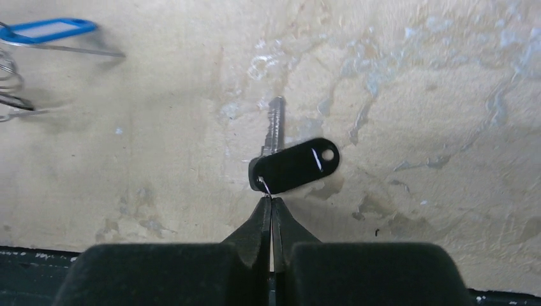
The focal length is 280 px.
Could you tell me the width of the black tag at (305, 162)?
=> 22 millimetres
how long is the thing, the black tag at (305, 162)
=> 54 millimetres
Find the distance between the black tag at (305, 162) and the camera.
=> 151 millimetres
